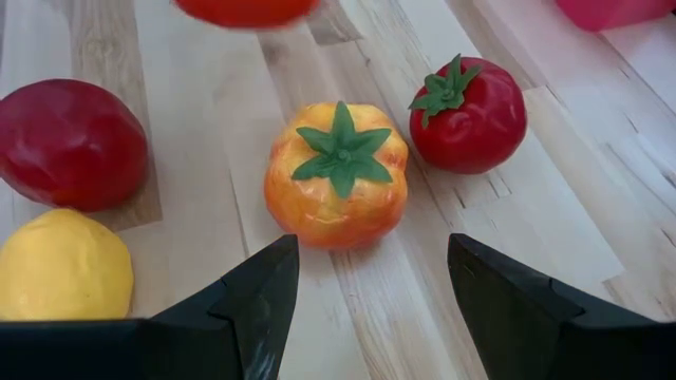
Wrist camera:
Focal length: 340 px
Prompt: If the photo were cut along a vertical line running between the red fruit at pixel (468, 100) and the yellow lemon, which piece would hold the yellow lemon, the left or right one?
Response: left

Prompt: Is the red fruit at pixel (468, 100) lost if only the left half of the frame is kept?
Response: yes

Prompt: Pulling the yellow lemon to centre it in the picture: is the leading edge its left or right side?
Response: right

